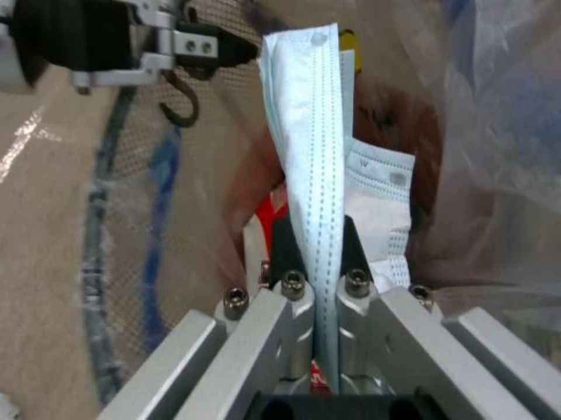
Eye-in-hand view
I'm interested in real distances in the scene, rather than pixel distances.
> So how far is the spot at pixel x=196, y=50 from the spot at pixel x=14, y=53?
0.087 m.
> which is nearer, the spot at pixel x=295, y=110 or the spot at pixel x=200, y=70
The spot at pixel x=295, y=110.
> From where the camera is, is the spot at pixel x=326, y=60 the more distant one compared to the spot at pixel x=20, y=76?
No.
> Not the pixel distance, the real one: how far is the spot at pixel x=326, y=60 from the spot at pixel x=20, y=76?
0.149 m.
